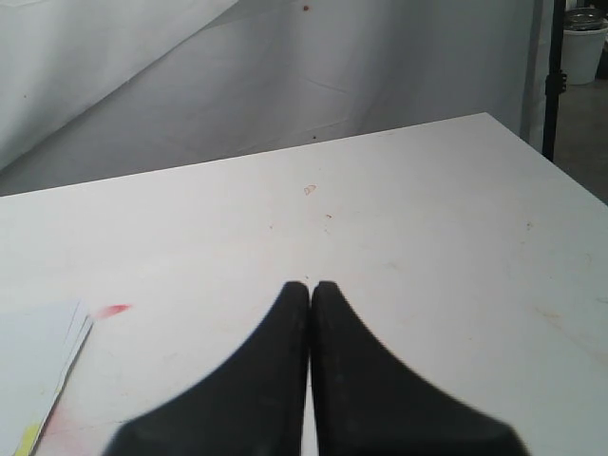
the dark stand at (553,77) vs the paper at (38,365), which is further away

the dark stand

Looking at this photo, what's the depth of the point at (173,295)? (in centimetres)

about 42.5 cm

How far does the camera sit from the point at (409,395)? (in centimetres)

about 6.6 cm

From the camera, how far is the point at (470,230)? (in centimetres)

about 44.6 cm

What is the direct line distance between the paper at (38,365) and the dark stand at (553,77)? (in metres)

about 0.995 m

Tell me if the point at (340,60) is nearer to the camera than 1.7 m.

yes

